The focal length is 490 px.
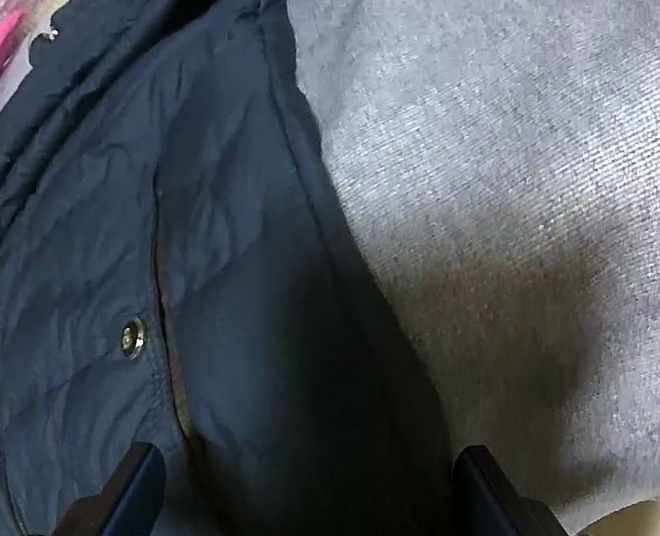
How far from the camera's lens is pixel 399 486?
4.31 inches

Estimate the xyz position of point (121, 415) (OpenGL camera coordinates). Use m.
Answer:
(-0.071, -0.050, -0.152)

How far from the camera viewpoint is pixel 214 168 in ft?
0.52

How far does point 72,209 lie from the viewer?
231 millimetres

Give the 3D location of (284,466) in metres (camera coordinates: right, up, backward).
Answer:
(-0.012, -0.051, -0.120)

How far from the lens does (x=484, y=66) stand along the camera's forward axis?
131 mm

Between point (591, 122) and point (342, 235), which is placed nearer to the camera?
point (591, 122)

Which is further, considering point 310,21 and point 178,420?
point 310,21

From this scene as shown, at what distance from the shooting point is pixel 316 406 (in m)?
0.12

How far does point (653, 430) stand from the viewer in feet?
0.38

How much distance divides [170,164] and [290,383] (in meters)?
0.10

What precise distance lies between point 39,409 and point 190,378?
0.358 ft

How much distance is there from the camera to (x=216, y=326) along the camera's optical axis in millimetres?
139

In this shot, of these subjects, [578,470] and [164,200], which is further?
[164,200]

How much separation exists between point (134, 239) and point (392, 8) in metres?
0.13

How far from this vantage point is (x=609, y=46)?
11.1 centimetres

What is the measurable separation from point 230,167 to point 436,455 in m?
0.10

